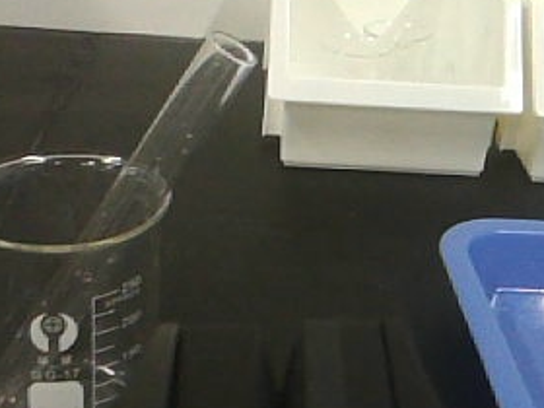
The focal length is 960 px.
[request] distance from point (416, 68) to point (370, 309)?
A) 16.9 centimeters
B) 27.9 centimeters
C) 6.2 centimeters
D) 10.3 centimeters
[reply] B
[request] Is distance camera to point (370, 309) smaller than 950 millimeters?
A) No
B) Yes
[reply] B
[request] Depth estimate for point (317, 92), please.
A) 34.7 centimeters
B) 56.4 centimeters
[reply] B
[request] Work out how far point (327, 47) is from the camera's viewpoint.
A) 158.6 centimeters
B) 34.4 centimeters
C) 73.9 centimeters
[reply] C
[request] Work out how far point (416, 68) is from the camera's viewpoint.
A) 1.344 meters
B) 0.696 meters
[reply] B
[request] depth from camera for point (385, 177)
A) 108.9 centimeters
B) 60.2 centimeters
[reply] B
